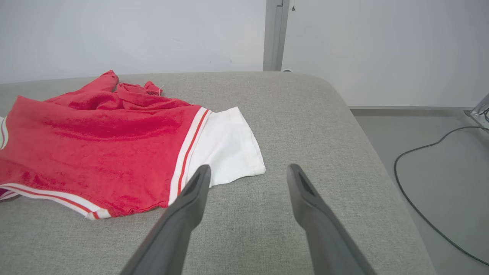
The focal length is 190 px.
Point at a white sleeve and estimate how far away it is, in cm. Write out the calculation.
Pixel: (226, 150)
Edge pixels: (191, 155), (254, 138)
Size in the image = sqrt((254 - 191)^2 + (155 - 138)^2) = 65 px
Real size: about 9.7 cm
Distance = focal length * real size / size in the image = 190 * 9.7 / 65 = 28.4 cm
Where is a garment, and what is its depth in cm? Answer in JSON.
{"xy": [104, 149], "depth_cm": 26.9}
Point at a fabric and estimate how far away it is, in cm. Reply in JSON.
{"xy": [248, 241], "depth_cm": 20.5}
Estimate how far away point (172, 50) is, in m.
0.57
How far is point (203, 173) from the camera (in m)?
0.10
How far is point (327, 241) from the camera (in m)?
0.06
